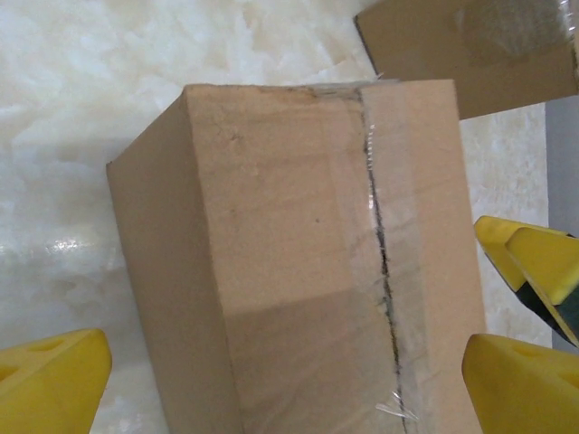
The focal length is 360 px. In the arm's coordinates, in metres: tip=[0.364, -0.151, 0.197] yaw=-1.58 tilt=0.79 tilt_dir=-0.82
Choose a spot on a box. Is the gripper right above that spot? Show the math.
Box: pixel (298, 271)
Where the gripper would land: (248, 333)
Offset right in the picture ≈ 0.018 m
Offset up in the picture ≈ 0.018 m
Picture right, in the arm's axes = (cos(yaw), sin(yaw)) = (cos(-1.58), sin(-1.58)) = (-0.009, -1.000)
Picture up, in the arm's axes = (-sin(yaw), cos(yaw)) = (1.000, -0.009)
Move = offset right · picture right + offset up · picture up = 0.018 · (-0.009, -1.000) + 0.018 · (1.000, -0.009) = (0.018, -0.018) m
New position = tip + move = (0.364, -0.151) + (0.018, -0.018) = (0.382, -0.169) m
Distance to move = √(0.018² + (-0.018)²) = 0.025 m
Lined up (within 0.02 m)? 0.025 ≥ 0.02, so no
